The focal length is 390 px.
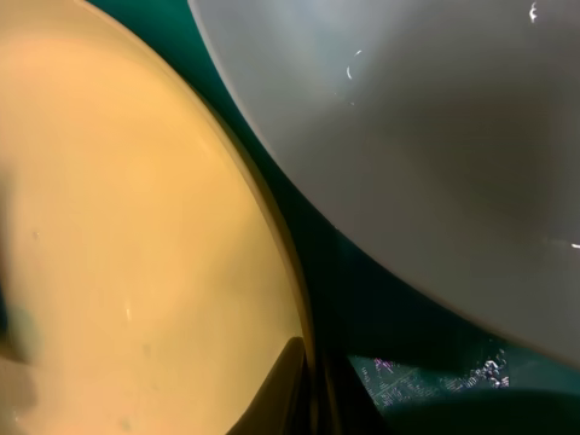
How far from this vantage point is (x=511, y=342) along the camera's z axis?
0.084 meters

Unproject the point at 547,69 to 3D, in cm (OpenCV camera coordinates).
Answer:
(4.6, -2.7, 6.7)

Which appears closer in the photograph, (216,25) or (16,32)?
(216,25)

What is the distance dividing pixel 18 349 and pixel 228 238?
0.361 ft

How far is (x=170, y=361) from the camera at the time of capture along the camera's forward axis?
122mm

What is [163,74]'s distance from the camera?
102mm

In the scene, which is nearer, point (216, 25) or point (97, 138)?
point (216, 25)

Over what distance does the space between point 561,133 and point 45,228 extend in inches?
5.76

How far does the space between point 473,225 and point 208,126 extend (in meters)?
0.066

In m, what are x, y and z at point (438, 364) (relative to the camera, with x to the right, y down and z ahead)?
(0.036, 0.035, 0.092)

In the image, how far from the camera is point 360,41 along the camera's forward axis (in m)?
0.079

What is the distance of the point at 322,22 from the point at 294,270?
56 millimetres

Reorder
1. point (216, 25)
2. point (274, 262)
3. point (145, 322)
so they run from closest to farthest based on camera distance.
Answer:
point (216, 25)
point (274, 262)
point (145, 322)

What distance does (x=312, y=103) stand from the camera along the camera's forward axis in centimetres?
8.1

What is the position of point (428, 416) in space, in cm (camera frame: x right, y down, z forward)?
(3.5, 5.0, 9.6)

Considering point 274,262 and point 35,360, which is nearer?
point 274,262

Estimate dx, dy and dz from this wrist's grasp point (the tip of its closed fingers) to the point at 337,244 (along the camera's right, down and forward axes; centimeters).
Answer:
(0.7, -2.8, 0.0)

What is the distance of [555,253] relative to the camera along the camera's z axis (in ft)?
0.236

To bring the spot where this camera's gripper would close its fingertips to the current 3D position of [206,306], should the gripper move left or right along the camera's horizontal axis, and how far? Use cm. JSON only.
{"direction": "left", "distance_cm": 2.9}

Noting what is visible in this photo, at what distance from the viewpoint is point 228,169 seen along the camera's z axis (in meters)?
0.099

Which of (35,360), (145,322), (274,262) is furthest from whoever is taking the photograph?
(35,360)

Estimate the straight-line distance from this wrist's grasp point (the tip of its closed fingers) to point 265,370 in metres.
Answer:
0.019

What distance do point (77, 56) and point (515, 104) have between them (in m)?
0.112

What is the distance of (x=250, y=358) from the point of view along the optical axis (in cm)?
10.8

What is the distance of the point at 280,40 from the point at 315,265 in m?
0.052

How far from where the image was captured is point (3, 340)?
0.156 m

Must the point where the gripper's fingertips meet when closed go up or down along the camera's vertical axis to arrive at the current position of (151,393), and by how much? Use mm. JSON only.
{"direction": "down", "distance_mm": 22}
